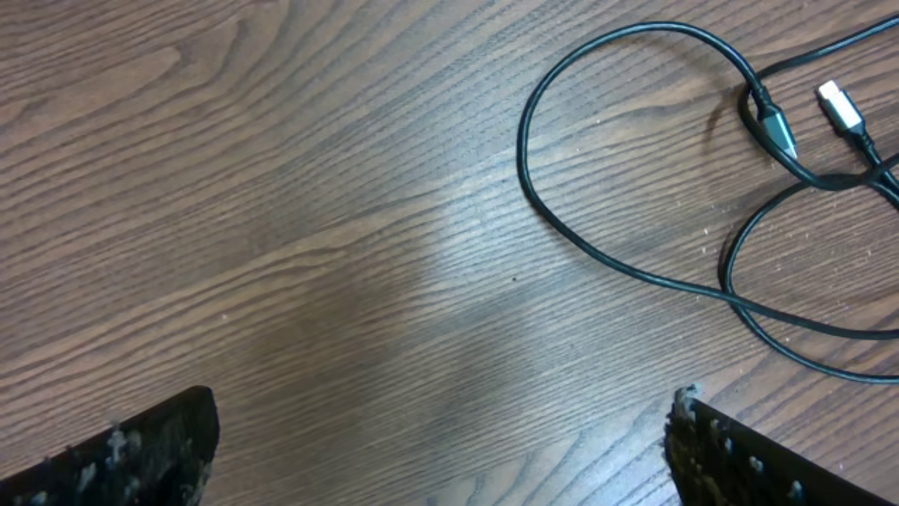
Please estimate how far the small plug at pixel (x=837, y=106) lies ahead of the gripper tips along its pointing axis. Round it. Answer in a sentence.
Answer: The approach-axis offset between the TCP and the small plug at pixel (x=837, y=106) is 19 cm.
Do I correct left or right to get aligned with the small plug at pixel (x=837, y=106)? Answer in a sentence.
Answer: From the hand's current position, the small plug at pixel (x=837, y=106) is to the right.
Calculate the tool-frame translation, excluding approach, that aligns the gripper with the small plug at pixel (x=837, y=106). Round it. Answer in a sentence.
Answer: The sideways and vertical offset from the gripper's axis to the small plug at pixel (x=837, y=106) is 22 cm to the right and 4 cm up.
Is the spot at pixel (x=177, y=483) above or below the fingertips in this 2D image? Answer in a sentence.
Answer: In the 2D image, the spot at pixel (x=177, y=483) is below the fingertips.
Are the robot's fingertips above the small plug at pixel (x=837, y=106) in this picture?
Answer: No.
